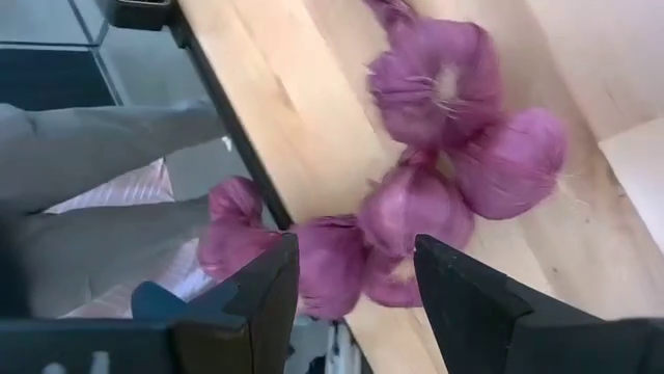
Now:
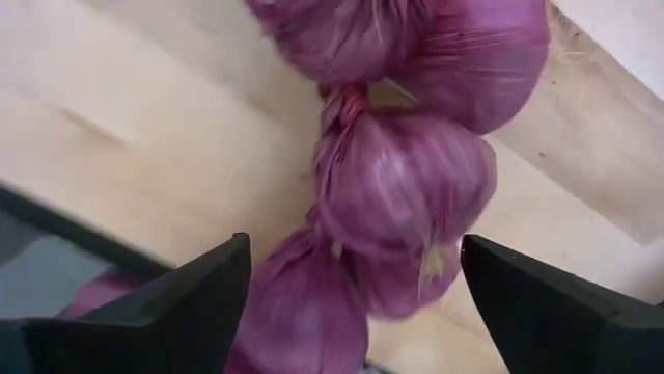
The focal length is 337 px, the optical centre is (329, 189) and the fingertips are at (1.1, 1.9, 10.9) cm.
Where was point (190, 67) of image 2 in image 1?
[350, 87]
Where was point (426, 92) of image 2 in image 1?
[458, 173]
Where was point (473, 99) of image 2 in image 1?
[476, 190]
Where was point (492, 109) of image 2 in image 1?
[487, 203]
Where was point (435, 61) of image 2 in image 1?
[469, 156]
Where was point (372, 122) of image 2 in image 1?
[411, 171]
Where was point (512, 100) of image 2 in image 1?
[500, 204]
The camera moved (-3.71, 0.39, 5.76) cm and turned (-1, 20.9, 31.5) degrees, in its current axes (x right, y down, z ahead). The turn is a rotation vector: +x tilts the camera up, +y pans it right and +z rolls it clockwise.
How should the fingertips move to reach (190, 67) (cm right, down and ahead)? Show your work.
Match in image 1: (350, 87)
Lens distortion: small
Corrected for the turn = (350, 87) rotated by (1, -20.9, -31.5) degrees = (165, 112)
Disparity in y = 112 − 67 = 45 px
Pixels from centre = 112 − 189 = -77 px
Depth = (focal length × move down − pixels from centre × move ahead) / disparity = (337 × 0.39 − (-77) × 5.76) / 45 = (131.43 − (-443.52)) / 45 = 574.95 / 45 = 12.8 cm
Right of the camera = (x − centre x) × depth / focal length = (190 − 329) × 12.8 / 337 = -5.3 cm
Down from the camera = (y − centre y) × depth / focal length = (67 − 189) × 12.8 / 337 = -4.6 cm
Offset = (right, down, depth) − fingertips = (-5.3, -4.6, 12.8) − (1.1, 1.9, 10.9) = (-6.4, -6.5, 1.9) cm
Between the fingers? no
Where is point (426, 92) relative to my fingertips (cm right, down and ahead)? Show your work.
Match in image 1: (458, 173)
Lens distortion: small
Corrected for the turn = (458, 173) rotated by (1, -20.9, -31.5) degrees = (308, 139)
Disparity in x = 308 − 426 = -118 px
Pixels from centre = 308 − 329 = -21 px
Depth = (focal length × move right − pixels from centre × move ahead) / disparity = (337 × (-3.71) − (-21) × 5.76) / (-118) = (-1250.27 − (-120.96)) / (-118) = -1129.31 / (-118) = 9.6 cm
Right of the camera = (x − centre x) × depth / focal length = (426 − 329) × 9.6 / 337 = 2.8 cm
Down from the camera = (y − centre y) × depth / focal length = (92 − 189) × 9.6 / 337 = -2.8 cm
Offset = (right, down, depth) − fingertips = (2.8, -2.8, 9.6) − (1.1, 1.9, 10.9) = (1.7, -4.7, -1.3) cm
Between the fingers? no
